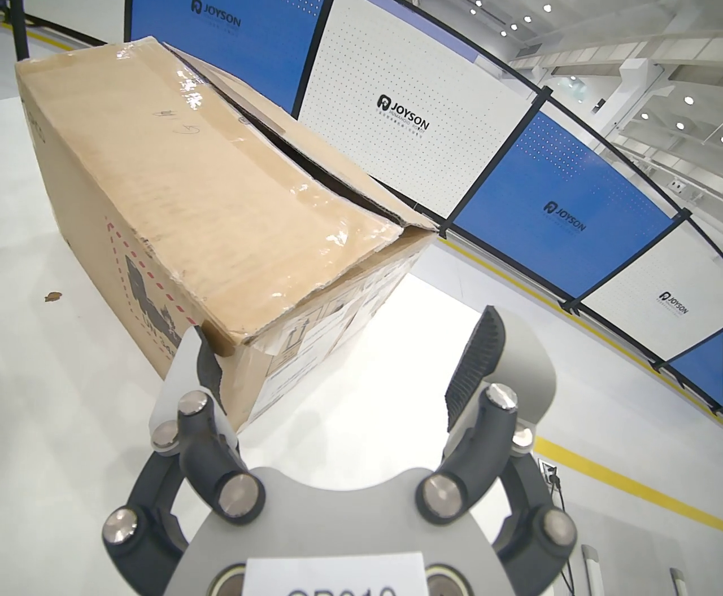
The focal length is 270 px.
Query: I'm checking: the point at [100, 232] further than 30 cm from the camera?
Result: No
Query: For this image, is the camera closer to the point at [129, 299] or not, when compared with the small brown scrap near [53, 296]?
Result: Yes
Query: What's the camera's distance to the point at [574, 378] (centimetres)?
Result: 177
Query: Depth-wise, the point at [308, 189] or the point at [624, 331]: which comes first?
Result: point at [308, 189]
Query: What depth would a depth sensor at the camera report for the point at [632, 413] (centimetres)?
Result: 181
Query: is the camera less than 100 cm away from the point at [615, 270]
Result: No
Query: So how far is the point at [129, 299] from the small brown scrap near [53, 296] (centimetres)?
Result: 13
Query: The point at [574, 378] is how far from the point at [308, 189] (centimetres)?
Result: 229
